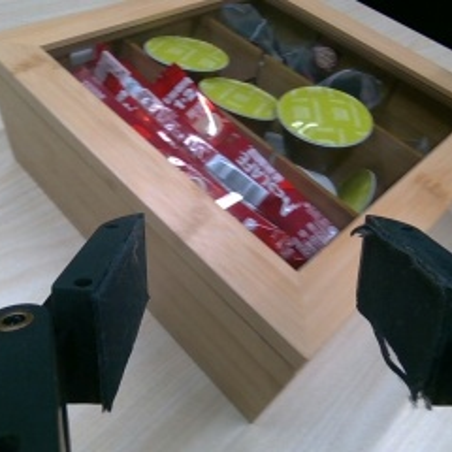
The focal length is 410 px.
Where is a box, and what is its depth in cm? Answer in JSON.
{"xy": [251, 313], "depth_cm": 14.3}
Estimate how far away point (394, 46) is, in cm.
28.1
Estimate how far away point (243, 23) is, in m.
0.30
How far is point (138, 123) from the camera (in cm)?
21.3
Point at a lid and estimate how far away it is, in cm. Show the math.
Pixel: (324, 115)
Endpoints: (279, 116), (371, 116)
Size in the image = 371 - 279 = 92 px
Physical size ~ 5.3 cm
Distance = focal length * physical size / size in the image = 410 * 5.3 / 92 = 23.6 cm
